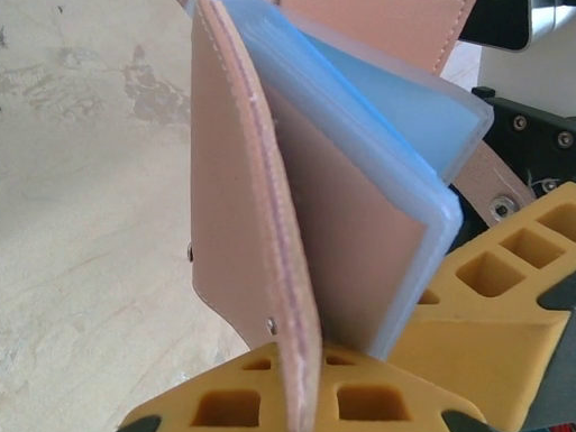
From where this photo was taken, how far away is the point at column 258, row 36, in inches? 3.0 in
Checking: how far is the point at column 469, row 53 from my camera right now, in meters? 0.600 m
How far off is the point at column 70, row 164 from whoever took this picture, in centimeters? 35.8 cm
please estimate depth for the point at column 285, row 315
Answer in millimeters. 62 mm
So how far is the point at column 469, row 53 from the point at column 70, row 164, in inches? 20.9 in
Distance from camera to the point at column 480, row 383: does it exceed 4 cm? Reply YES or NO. YES
